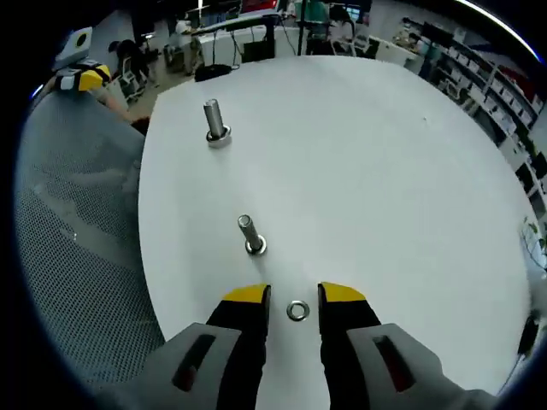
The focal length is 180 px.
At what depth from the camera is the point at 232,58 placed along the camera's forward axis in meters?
1.500

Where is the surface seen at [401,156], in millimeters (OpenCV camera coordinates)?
(184, -77, 239)

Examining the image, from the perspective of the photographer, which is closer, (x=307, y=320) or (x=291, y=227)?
(x=307, y=320)

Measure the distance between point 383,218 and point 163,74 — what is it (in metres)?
5.778

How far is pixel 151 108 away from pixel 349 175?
3344 mm

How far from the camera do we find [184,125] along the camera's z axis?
278 mm

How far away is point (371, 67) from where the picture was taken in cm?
50.7

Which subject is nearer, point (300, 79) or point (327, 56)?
point (300, 79)

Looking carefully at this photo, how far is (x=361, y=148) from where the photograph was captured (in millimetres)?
242

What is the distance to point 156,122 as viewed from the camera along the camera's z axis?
0.297 m

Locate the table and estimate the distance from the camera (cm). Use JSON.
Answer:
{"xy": [385, 171], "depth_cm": 22.1}

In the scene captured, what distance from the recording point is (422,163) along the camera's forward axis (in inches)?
9.26

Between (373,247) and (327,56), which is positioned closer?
(373,247)

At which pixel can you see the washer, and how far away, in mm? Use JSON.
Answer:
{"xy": [297, 311], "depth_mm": 140}

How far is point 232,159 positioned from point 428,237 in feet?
0.898

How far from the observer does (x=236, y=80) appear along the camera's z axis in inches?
14.77

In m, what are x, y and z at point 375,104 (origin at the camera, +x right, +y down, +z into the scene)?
(0.201, -0.224, 0.322)

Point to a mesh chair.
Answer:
[77, 282]

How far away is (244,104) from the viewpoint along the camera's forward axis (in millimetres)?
302

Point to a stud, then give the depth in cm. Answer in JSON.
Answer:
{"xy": [249, 235], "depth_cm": 12.8}

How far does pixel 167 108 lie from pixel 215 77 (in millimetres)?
181
